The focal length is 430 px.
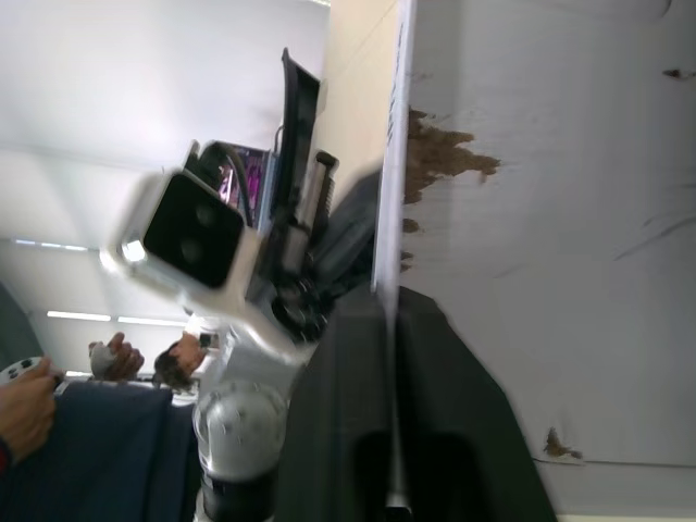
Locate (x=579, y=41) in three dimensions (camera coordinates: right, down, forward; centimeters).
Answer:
(7.7, -7.1, 13.9)

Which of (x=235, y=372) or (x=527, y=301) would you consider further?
(x=235, y=372)

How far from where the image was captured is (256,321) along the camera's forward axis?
0.18 metres

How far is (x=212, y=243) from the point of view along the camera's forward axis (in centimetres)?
17.1

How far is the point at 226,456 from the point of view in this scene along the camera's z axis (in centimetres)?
24.9

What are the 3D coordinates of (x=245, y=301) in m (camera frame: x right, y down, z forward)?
(-0.040, 0.017, 0.177)

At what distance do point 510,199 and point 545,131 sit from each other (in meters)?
0.03

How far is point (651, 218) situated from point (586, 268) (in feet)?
0.09

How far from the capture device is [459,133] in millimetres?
129

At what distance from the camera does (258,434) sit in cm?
25.0

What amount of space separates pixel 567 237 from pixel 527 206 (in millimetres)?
15

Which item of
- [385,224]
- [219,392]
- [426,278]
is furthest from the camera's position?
[219,392]

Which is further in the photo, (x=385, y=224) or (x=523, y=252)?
(x=523, y=252)

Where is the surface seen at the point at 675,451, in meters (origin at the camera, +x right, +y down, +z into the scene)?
(0.091, 0.052, 0.116)

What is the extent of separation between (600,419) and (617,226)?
0.06 meters

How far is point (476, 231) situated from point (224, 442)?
0.20 metres

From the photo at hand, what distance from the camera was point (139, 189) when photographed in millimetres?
163

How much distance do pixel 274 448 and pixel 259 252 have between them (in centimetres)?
13.6

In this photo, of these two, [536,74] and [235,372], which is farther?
[235,372]

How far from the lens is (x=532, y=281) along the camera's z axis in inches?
4.80

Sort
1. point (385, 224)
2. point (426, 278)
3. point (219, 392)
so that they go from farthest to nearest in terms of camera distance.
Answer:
point (219, 392)
point (426, 278)
point (385, 224)

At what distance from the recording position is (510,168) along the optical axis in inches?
5.05

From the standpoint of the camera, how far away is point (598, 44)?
0.14 meters
